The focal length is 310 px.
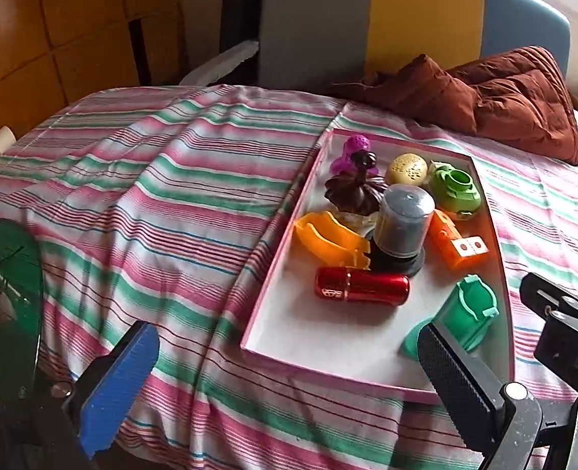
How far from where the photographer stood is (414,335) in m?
0.210

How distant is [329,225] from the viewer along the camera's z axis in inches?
10.32

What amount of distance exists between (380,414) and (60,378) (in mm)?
259

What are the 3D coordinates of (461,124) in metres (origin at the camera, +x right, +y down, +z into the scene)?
(0.280, -0.178, 0.426)

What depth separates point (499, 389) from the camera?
0.065 m

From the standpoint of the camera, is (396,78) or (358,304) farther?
(396,78)

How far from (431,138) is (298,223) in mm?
288

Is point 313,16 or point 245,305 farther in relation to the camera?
point 313,16

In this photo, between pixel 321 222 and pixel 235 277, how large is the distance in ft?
0.286

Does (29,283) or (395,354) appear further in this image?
(29,283)

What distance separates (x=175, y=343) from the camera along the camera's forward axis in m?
0.214

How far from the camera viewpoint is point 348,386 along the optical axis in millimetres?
177

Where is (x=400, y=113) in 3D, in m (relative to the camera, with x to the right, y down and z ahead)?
(0.187, -0.203, 0.471)

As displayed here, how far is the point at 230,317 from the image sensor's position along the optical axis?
222mm

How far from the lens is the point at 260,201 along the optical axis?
329 millimetres

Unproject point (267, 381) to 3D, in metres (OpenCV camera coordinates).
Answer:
(-0.014, 0.099, 0.194)

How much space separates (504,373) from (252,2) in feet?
4.010

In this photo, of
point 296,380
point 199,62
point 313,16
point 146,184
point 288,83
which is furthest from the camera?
point 199,62

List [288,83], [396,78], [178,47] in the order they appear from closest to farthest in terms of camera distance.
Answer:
[396,78] → [288,83] → [178,47]

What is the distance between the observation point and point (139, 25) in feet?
2.998

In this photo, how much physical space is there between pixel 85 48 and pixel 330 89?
841mm

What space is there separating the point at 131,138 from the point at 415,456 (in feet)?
1.755

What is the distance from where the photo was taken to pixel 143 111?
523 millimetres
